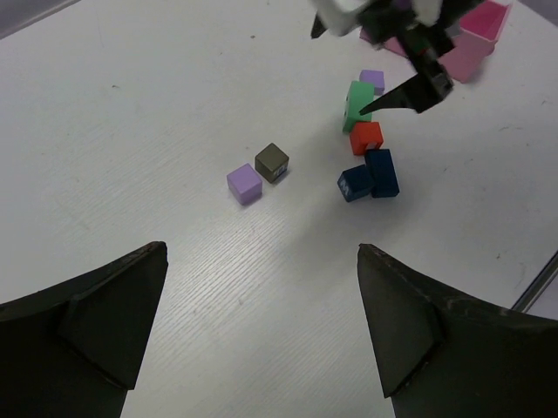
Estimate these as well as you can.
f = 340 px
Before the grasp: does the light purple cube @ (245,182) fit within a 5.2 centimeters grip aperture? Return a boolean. True
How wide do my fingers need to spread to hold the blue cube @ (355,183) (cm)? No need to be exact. 4
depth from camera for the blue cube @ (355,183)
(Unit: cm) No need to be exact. 39
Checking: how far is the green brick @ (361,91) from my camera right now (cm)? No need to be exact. 43
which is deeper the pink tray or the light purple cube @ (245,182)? pink tray
